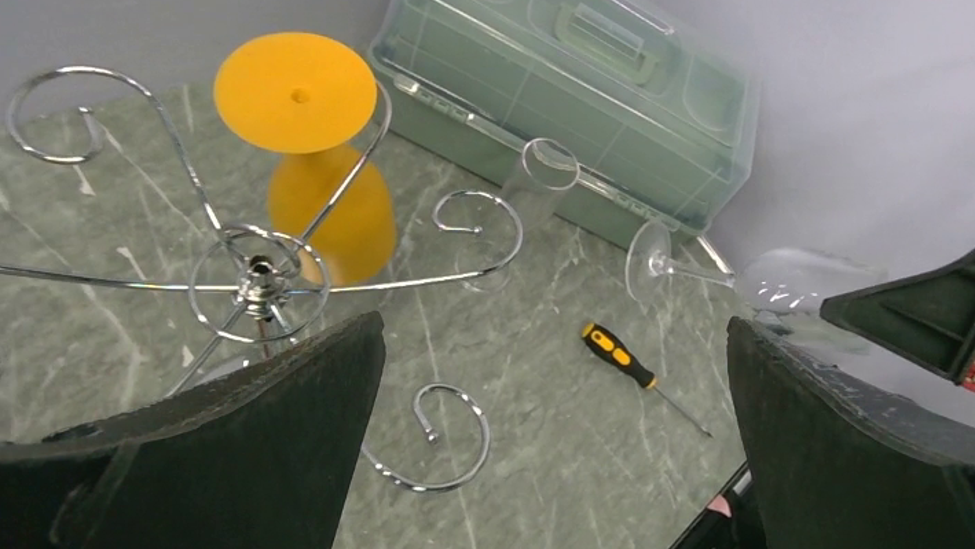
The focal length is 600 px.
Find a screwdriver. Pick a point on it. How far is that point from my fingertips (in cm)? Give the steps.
Where the fingertips would meet: at (552, 328), depth ≈ 14.9 cm
Screwdriver: at (605, 344), depth ≈ 67.5 cm
Forward = object depth − fingertip depth = 67.5 − 14.9 = 52.6 cm
Right of the fingertips ≈ 3.8 cm
Down from the fingertips ≈ 8.0 cm
Straight-line distance = √(forward² + right² + down²) = √(52.6² + 3.8² + 8.0²) = 53.3 cm
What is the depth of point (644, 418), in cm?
68.4
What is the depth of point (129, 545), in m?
0.067
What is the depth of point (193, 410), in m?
0.086
